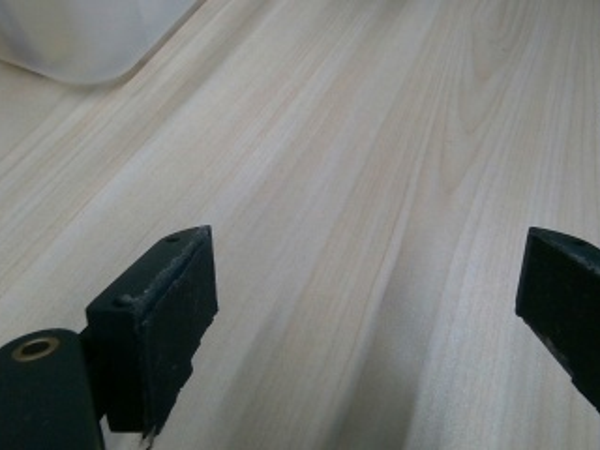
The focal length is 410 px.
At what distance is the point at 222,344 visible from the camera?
13.0cm

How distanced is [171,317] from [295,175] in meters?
0.102

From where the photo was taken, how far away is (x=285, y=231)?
15.2 cm

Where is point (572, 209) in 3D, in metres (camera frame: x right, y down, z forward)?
(0.120, -0.007, 0.169)

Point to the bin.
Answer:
[66,36]

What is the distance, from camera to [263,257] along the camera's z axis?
0.480 feet

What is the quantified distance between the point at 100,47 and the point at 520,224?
0.595 ft

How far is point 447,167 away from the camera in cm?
17.5

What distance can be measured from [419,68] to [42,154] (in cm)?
17.6

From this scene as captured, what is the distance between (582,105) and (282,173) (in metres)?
0.170

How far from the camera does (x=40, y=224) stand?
0.146 m

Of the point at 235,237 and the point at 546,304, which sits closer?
the point at 546,304

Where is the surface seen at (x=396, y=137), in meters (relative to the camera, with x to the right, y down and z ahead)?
(0.044, -0.040, 0.182)

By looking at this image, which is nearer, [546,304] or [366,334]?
[546,304]

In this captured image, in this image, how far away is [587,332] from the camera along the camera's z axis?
71 millimetres

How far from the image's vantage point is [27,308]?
13.1 cm

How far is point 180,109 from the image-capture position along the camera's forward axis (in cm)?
17.9

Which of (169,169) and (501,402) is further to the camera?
(169,169)
